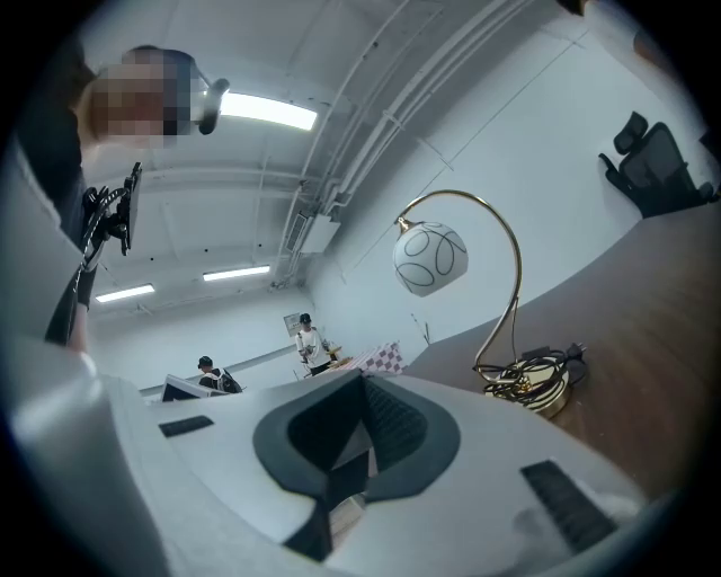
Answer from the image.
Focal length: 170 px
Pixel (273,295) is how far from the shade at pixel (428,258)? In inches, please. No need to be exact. 176 in
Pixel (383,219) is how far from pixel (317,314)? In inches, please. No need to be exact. 129 in
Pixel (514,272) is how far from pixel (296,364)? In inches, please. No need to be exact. 166 in
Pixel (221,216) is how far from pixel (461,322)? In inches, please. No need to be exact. 145 in
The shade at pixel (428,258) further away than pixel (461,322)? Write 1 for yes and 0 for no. 0
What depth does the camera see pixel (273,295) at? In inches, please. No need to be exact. 158 in
